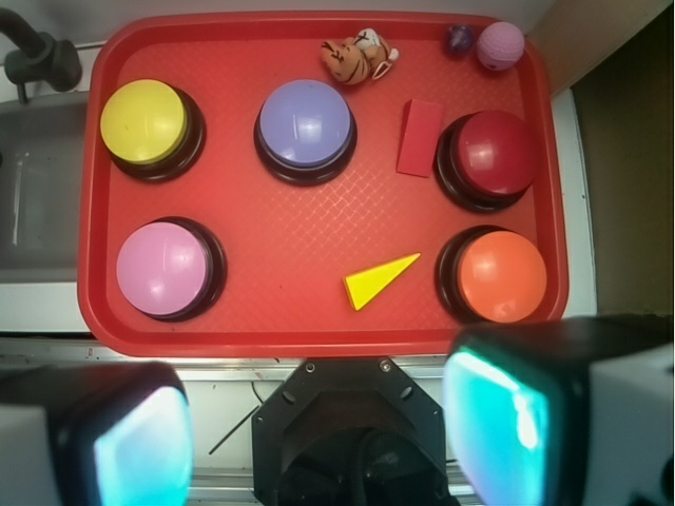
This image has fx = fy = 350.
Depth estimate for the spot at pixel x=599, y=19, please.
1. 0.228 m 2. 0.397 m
1.
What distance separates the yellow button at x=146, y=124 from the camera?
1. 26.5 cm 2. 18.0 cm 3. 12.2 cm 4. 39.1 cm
1.
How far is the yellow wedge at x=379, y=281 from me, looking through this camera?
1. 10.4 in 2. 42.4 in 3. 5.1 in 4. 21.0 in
1.
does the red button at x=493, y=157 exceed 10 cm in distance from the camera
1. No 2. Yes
2.
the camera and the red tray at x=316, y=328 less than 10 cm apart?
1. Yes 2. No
2.
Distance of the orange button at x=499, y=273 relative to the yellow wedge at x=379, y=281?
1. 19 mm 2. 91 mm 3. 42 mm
2.
